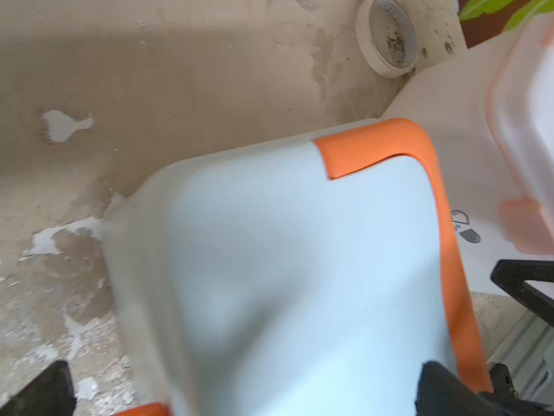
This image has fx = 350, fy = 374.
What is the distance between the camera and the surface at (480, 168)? Close to 29.8 centimetres.
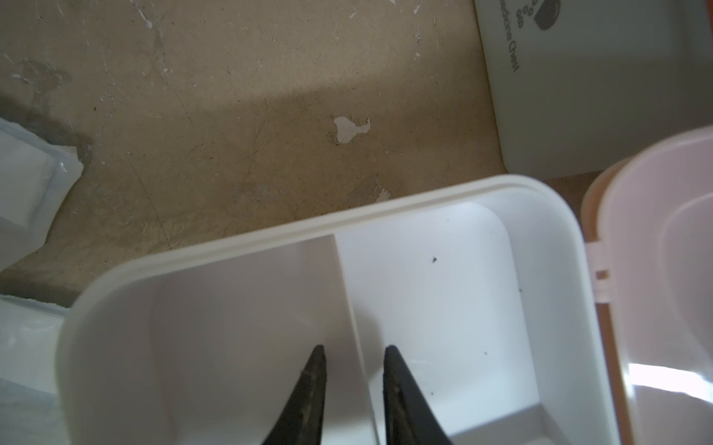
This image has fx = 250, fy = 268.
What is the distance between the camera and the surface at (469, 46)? Close to 21.7 centimetres.
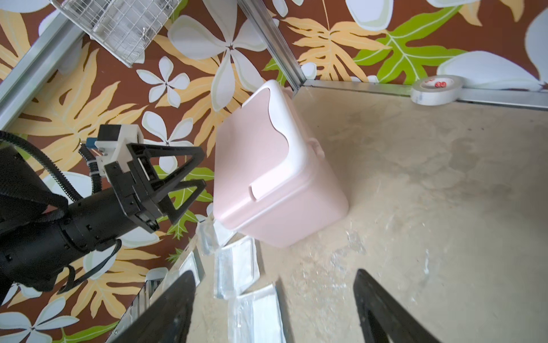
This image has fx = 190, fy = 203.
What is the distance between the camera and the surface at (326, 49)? Close to 44.7 centimetres.
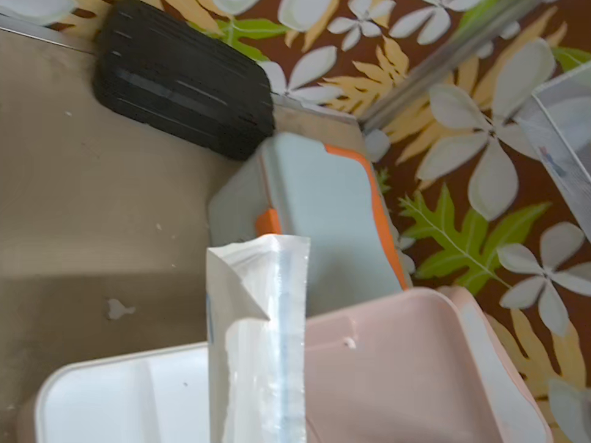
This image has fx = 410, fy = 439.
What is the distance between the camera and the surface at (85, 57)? Close to 50.3 centimetres.
